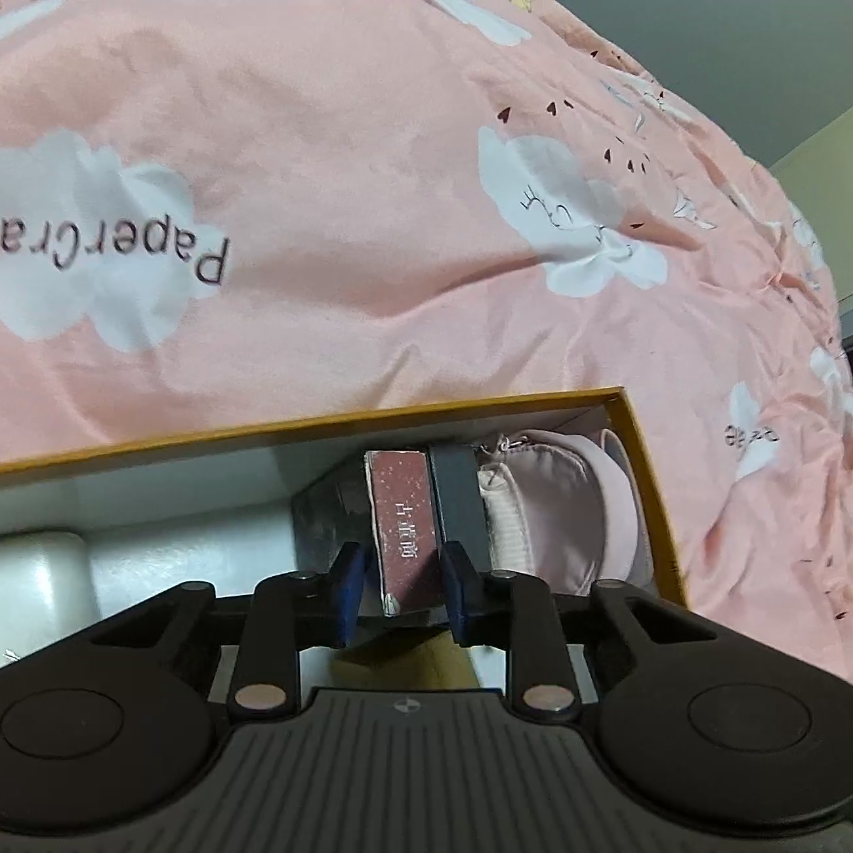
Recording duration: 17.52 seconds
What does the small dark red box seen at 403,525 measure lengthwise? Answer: About 5.3 cm
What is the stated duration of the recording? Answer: The stated duration of the recording is 17.52 seconds.
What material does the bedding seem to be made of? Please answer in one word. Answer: Fabric
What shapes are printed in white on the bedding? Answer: Cloud shapes
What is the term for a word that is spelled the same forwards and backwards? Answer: A word that is spelled the same forwards and backwards is called a palindrome.
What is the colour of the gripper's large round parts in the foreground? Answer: The large round parts of the gripper are black.
